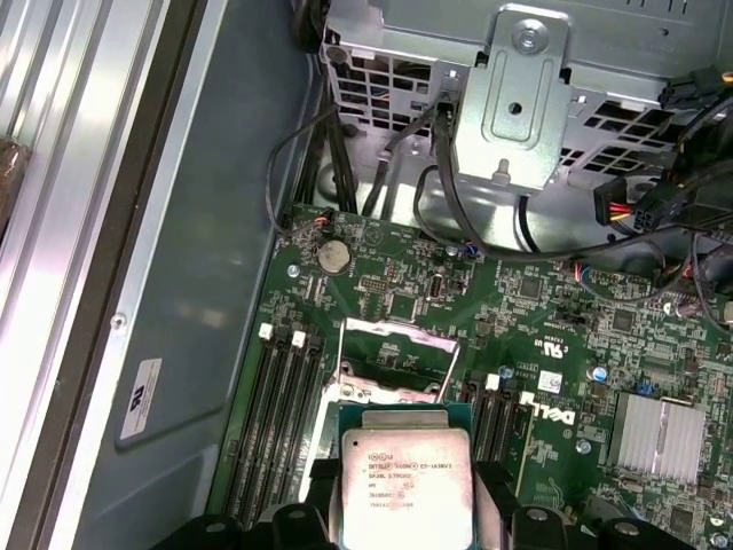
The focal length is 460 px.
Measured from the camera, the cpu cover at <399, 330> is 0.280 m away.
Between pixel <60, 250> and pixel <609, 368>, the object deeper in the scene is pixel <60, 250>.
The depth at pixel <674, 493> is 0.263 m.
Pixel <639, 408> has a depth from the camera of 0.261 m.
The estimated distance from the cpu cover at <399, 330> to pixel <674, 493> is 0.187 m.
